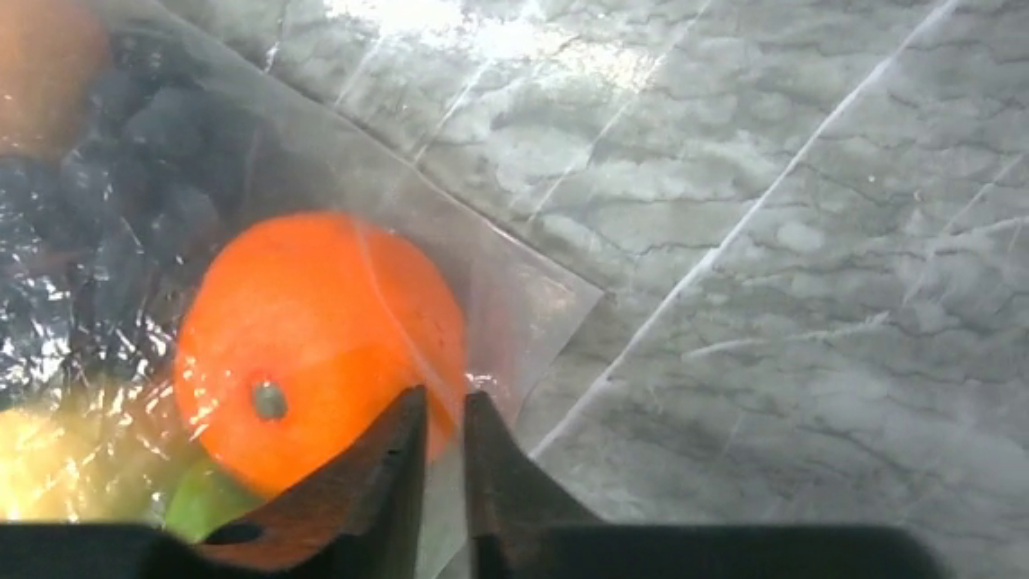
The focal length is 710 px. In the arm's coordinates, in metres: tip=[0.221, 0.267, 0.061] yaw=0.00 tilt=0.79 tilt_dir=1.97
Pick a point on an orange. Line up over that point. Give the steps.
Orange: pixel (319, 351)
Spot straight below the gripper: (517, 359)
Offset right in the image ≈ -0.024 m
Offset up in the image ≈ 0.012 m
Image right, in the arm's axes = (cos(yaw), sin(yaw)) = (cos(0.00), sin(0.00)) = (1.000, 0.000)
Image up, in the arm's axes = (-sin(yaw), cos(yaw)) = (0.000, 1.000)
Move = offset right × image right + offset up × image up = -0.024 × (1.000, 0.000) + 0.012 × (0.000, 1.000) = (-0.024, 0.012) m
Goal = tip + move = (0.221, 0.267) + (-0.024, 0.012) = (0.197, 0.279) m
Distance to move = √((-0.024)² + 0.012²) = 0.027 m
Already lined up (within 0.02 m)? 0.027 ≥ 0.02, so no
